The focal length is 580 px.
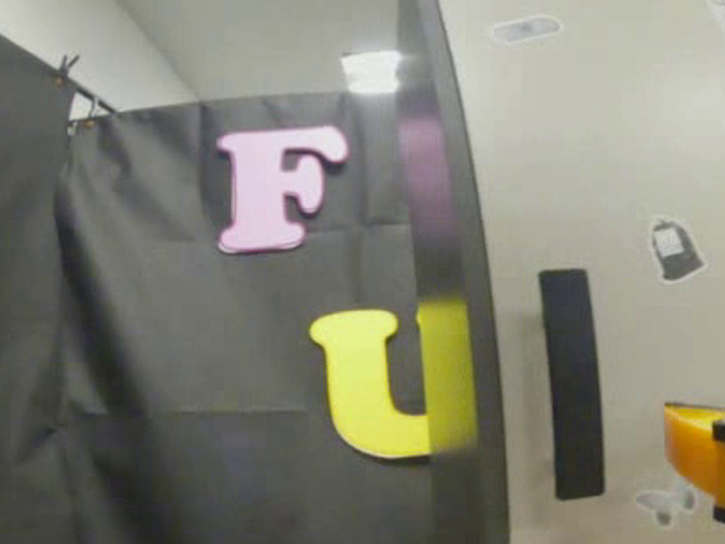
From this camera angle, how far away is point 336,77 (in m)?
2.702

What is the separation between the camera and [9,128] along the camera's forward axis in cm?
88.5

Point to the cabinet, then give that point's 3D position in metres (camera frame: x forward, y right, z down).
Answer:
(638,296), at (0.317, 0.167, 0.011)

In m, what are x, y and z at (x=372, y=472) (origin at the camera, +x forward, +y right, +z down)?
(0.864, 0.017, 0.365)

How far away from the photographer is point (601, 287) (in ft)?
1.042

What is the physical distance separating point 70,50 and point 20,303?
115.5cm

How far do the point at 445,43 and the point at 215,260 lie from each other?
73.0 centimetres

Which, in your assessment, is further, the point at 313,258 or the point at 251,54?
the point at 251,54

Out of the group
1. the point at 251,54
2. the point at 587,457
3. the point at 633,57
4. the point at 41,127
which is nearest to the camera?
the point at 587,457

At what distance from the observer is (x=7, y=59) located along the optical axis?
34.95 inches

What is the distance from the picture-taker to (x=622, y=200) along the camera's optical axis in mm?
333

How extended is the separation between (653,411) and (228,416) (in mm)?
722

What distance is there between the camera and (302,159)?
3.669ft

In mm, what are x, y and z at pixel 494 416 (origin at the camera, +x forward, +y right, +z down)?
(297, 74, 89)

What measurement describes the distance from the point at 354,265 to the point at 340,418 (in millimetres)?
317

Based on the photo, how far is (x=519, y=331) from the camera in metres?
0.311

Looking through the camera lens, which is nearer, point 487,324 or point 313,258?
point 487,324

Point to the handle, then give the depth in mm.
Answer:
(571, 383), 301 mm

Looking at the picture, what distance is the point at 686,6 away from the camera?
0.384 meters
